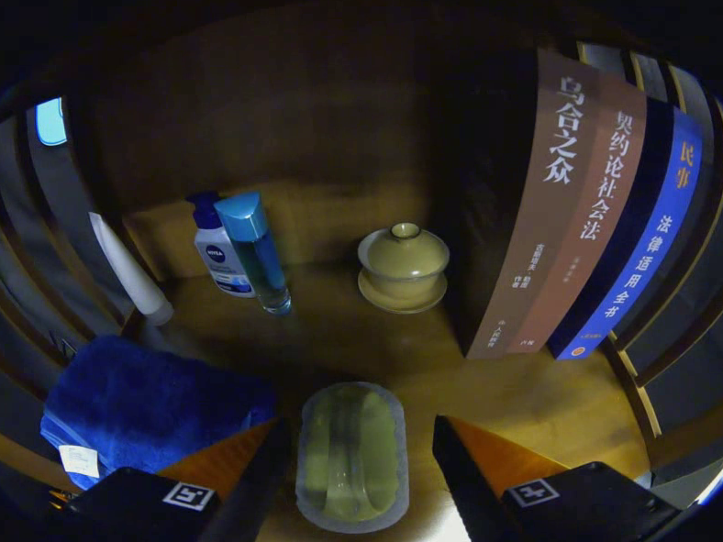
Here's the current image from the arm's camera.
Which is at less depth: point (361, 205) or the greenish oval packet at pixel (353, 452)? the greenish oval packet at pixel (353, 452)
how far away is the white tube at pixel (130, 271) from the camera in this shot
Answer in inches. 9.3 inches
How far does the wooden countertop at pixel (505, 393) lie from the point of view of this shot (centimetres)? 20.4 centimetres
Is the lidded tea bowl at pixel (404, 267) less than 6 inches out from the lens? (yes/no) no
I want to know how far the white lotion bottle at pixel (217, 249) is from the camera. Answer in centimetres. 26.5 centimetres
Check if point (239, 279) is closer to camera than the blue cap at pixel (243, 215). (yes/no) no
